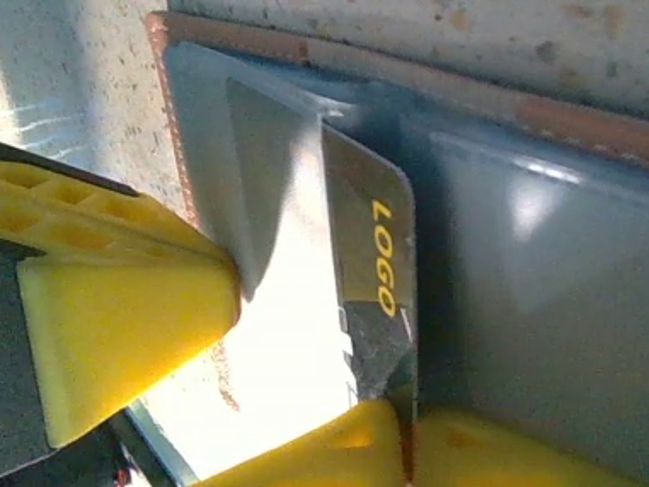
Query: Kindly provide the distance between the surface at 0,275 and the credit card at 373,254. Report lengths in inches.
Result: Roughly 2.5 inches.
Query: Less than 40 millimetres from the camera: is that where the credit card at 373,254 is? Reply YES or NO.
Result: NO.
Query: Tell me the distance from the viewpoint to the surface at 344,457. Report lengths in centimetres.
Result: The surface at 344,457 sits about 7.6 centimetres away.
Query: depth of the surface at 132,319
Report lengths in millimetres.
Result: It's about 125 millimetres away.
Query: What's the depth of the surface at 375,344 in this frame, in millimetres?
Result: About 96 millimetres.
